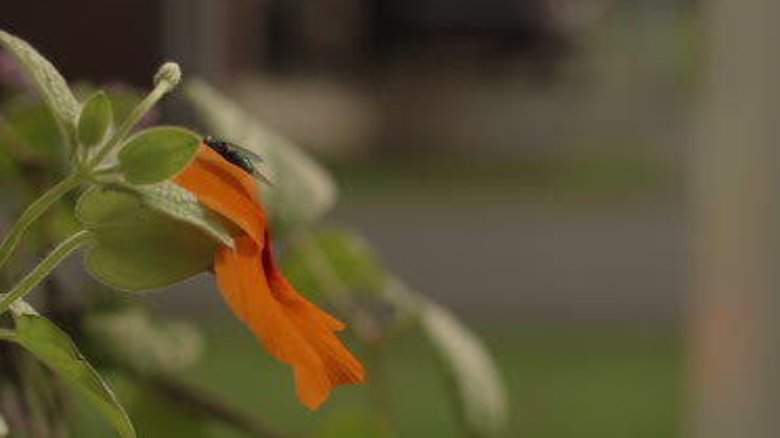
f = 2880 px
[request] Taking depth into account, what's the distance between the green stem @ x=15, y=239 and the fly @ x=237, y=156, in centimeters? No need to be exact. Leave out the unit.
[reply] 3
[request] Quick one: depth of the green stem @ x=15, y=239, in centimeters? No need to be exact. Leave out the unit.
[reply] 31
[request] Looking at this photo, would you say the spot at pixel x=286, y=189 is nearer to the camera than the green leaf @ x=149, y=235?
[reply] No
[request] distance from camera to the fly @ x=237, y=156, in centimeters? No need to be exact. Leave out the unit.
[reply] 33
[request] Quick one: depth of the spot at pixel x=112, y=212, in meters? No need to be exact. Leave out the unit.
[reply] 0.32
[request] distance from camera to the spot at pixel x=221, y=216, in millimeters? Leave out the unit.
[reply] 312
